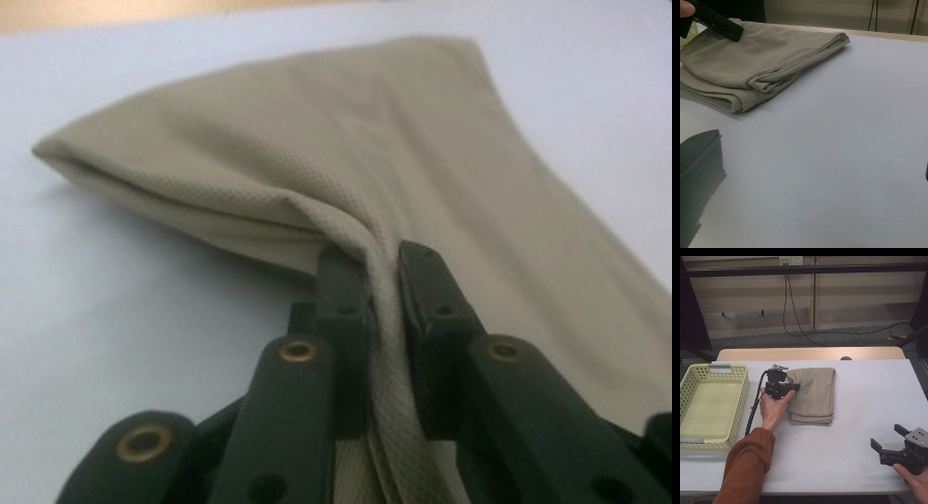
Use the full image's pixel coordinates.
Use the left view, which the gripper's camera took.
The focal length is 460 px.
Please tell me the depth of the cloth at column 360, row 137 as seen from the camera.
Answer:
175 mm, roughly.
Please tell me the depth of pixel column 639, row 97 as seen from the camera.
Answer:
288 mm, roughly.
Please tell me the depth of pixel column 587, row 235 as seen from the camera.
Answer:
196 mm, roughly.
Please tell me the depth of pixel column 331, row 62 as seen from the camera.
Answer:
194 mm, roughly.
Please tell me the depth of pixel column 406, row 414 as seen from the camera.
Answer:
80 mm, roughly.
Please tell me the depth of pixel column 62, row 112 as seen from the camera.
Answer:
166 mm, roughly.
